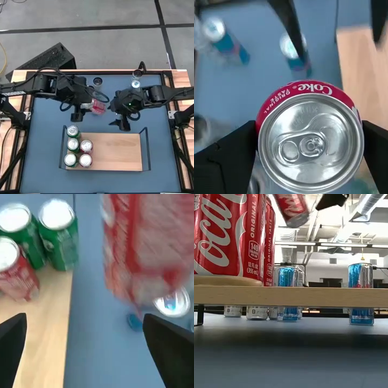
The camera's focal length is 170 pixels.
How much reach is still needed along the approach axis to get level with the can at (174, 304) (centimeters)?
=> 12.0
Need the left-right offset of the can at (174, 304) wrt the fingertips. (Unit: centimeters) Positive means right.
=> 13.1
